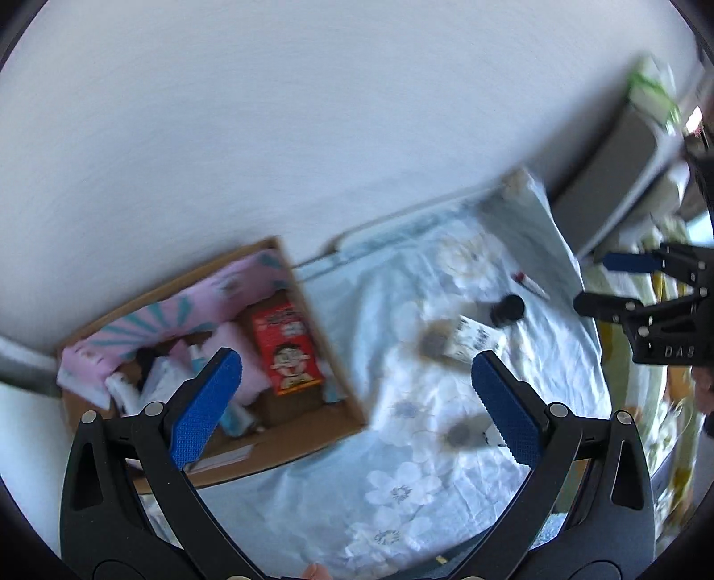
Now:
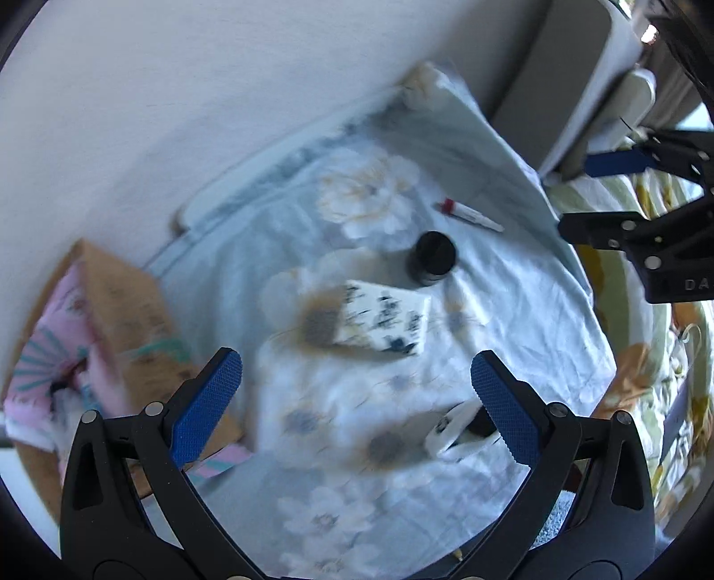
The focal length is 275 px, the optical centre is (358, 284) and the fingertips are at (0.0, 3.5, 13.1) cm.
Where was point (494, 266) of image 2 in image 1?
[541, 322]
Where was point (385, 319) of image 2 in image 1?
[479, 344]
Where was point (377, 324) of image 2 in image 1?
[474, 346]
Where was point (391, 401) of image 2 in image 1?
[469, 401]
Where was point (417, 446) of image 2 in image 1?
[481, 435]
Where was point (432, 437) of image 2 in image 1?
[491, 430]
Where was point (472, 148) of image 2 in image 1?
[541, 239]
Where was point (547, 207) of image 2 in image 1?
[582, 288]
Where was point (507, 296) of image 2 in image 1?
[546, 343]
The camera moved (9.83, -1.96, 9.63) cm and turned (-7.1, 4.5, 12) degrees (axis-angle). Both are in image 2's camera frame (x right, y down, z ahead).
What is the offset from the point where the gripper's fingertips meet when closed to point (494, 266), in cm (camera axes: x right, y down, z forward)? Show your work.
In image 1: (541, 322)
Lens distortion: too large to triangulate
Estimated depth ≈ 23.4 cm
Right of the camera ≈ 12.7 cm
Down from the camera ≈ -1.7 cm
From the fingertips = (right, down, depth) - fingertips = (12.7, -1.7, 23.4) - (0.0, 3.5, 13.1) = (12.7, -5.2, 10.3) cm
Between the fingers? no
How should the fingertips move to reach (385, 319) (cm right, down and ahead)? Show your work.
In image 1: (479, 344)
Lens distortion: too large to triangulate
Estimated depth ≈ 19.5 cm
Right of the camera = (x - centre x) × depth / focal length = (385 - 358) × 19.5 / 275 = 1.9 cm
Down from the camera = (y - centre y) × depth / focal length = (319 - 284) × 19.5 / 275 = 2.5 cm
From the fingertips = (right, down, depth) - fingertips = (1.9, 2.5, 19.5) - (0.0, 3.5, 13.1) = (1.9, -1.0, 6.4) cm
Between the fingers? no
